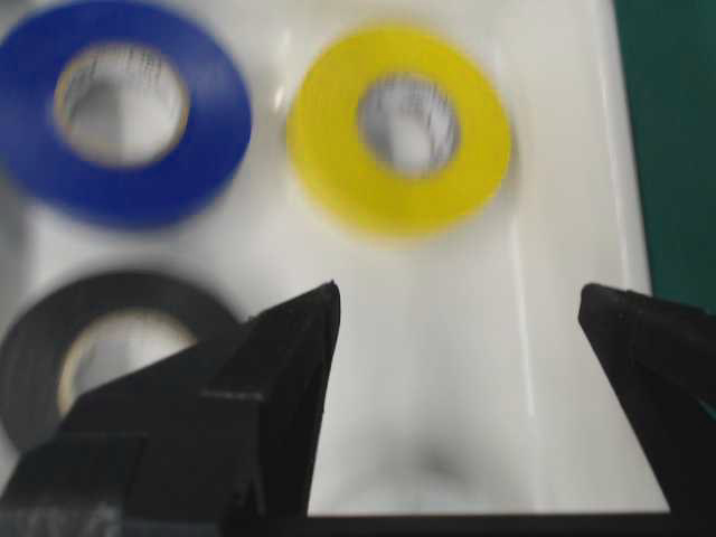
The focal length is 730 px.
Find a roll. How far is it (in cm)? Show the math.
Pixel: (386, 77)
Endpoints: (315, 64), (482, 204)
Apparent span = sqrt((482 - 315)**2 + (204 - 64)**2) = 218 px
Actual span ~ 7.0 cm
Depth = focal length * actual span / apparent span = 730 * 7.0 / 218 = 23.4 cm
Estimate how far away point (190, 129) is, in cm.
21.2
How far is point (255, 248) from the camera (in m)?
0.235
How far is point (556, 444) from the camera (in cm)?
24.8
